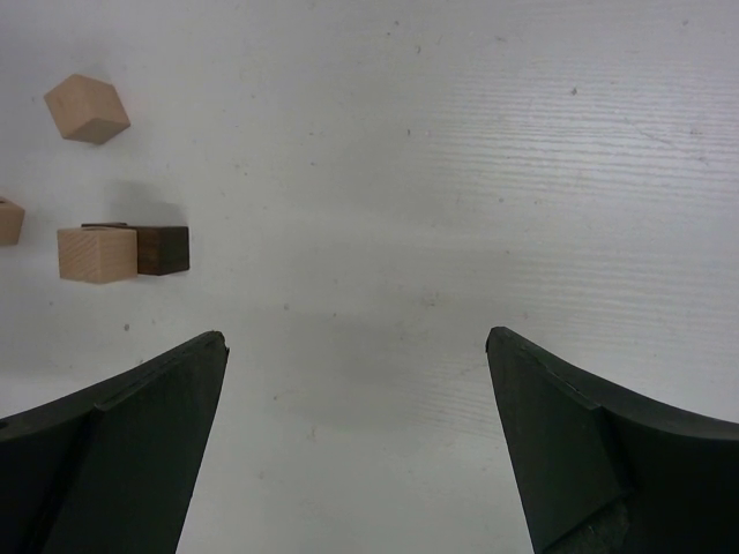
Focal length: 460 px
The tan cube at (86, 106) lies to the gripper's left.
Measured sideways from the fingers, the position of the tan block at (12, 212) is 25.6 cm left.
The forward offset of the tan cube at (86, 106) from the gripper's fingertips along the approach axis is 17.6 cm.
Along where the gripper points, the separation between its tips and the tan block at (12, 212) is 16.9 cm.
